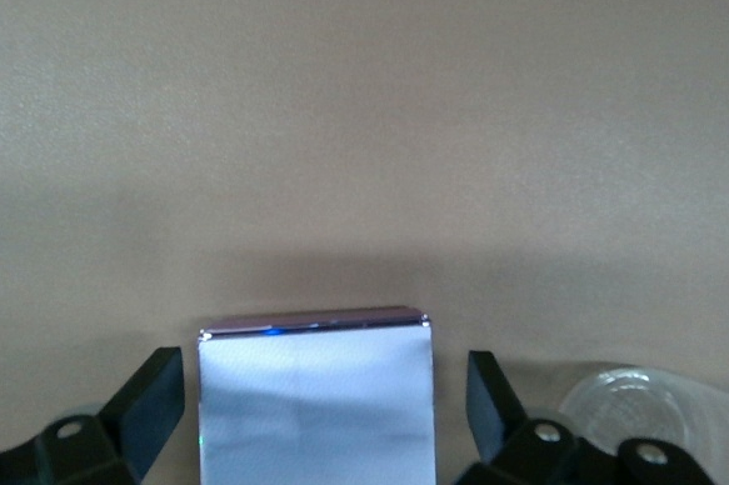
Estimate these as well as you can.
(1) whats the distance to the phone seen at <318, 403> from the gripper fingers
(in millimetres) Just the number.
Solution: 15
